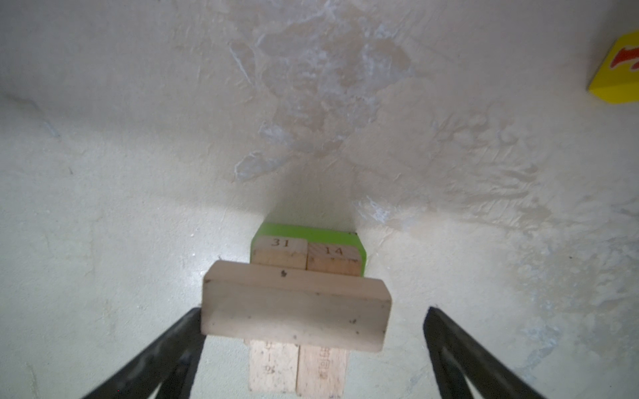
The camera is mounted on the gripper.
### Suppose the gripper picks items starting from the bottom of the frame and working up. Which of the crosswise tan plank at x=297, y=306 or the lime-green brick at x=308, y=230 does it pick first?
the crosswise tan plank

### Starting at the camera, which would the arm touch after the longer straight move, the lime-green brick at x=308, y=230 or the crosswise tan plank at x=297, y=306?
the lime-green brick

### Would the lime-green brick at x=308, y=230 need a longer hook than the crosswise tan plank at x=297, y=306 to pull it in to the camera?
yes

